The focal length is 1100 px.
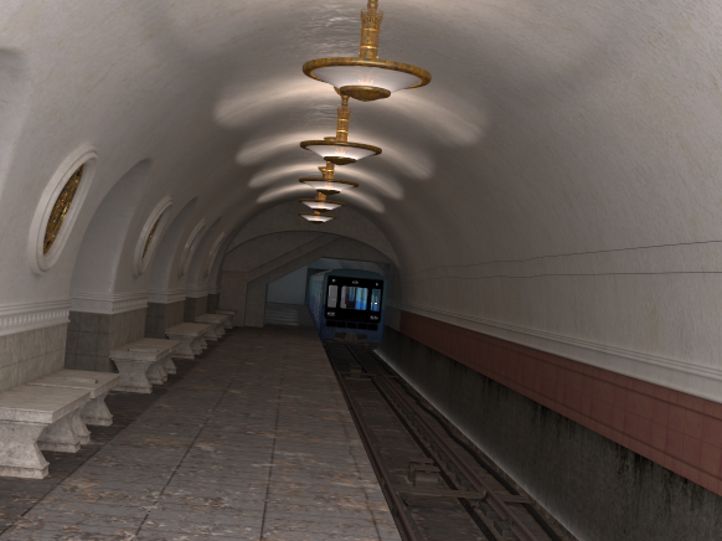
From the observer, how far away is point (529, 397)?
15022 millimetres

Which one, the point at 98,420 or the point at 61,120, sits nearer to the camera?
the point at 61,120

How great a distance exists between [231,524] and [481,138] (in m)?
7.32

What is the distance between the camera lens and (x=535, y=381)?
14.7 metres

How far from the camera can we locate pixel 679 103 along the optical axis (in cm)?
778

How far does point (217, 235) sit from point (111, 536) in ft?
66.8

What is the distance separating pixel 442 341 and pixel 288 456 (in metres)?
14.1

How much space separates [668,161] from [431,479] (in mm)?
7621

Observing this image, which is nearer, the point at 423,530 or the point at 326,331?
the point at 423,530

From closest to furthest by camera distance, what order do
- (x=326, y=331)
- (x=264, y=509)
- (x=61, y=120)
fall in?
1. (x=264, y=509)
2. (x=61, y=120)
3. (x=326, y=331)

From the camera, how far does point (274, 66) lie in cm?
1167

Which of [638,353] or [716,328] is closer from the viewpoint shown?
[716,328]

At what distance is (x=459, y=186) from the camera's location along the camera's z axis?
55.8 feet

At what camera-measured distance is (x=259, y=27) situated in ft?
32.0

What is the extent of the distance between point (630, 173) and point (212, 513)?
4.67 meters

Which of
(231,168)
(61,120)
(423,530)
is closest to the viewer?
(61,120)

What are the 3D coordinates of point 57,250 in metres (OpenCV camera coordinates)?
(-2.76, -0.19, 9.88)

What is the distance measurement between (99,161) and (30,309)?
1.67 meters

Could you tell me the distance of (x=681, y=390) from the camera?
9212 millimetres

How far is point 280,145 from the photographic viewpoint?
61.1ft

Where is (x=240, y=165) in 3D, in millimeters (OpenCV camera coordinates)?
(-2096, -1816, 18954)

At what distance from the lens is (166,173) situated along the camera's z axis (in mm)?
14114

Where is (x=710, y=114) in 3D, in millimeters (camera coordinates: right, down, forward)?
(2332, -1042, 7462)
